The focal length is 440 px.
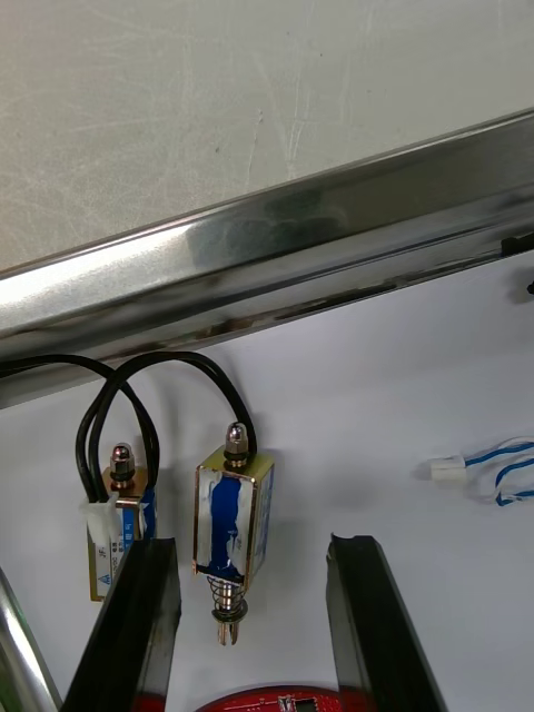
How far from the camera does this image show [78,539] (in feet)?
0.402

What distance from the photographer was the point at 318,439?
114 mm

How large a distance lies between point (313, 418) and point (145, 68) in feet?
0.308

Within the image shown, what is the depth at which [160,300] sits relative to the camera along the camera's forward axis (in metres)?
0.084

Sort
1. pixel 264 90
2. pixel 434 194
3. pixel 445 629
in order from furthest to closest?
1. pixel 445 629
2. pixel 264 90
3. pixel 434 194

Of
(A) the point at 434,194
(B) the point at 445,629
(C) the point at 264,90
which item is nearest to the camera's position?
(A) the point at 434,194

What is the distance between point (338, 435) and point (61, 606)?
0.316 feet

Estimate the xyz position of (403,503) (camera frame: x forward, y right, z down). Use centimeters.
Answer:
(11.6, 3.9, 4.2)

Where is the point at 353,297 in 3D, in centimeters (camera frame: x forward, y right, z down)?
(10.6, 2.3, -1.2)

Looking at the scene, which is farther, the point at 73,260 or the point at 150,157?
the point at 150,157

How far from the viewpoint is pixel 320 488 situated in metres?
0.116

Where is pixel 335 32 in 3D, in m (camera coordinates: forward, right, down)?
(0.098, 0.018, -0.071)

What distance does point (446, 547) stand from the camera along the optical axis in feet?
0.385

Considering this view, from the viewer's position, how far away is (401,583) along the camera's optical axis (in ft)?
0.394

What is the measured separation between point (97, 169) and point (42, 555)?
10.7 cm

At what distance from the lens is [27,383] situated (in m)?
0.113

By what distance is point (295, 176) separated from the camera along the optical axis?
0.341ft

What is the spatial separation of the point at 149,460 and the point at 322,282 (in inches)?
2.35

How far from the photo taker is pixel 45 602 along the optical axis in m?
0.127

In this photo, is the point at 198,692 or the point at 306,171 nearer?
the point at 306,171

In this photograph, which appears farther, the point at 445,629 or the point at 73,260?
the point at 445,629
